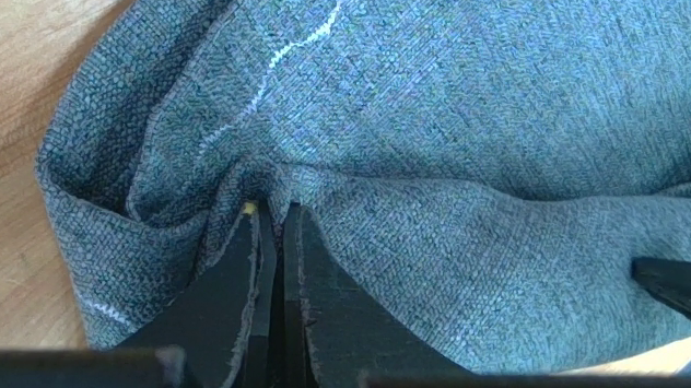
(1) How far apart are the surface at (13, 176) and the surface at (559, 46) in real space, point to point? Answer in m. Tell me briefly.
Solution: 0.141 meters
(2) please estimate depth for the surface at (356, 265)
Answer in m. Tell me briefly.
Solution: I'd say 0.153 meters.
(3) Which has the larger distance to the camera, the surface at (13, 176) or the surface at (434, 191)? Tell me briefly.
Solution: That's the surface at (434, 191).
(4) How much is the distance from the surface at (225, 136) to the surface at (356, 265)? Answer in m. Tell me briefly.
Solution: Just about 0.039 meters.
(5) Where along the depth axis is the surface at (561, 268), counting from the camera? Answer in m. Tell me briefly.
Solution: Looks like 0.178 meters.
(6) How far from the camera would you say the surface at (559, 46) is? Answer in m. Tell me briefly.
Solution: Close to 0.193 meters.
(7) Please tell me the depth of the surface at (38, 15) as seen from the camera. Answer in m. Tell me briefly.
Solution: Estimated at 0.114 meters.
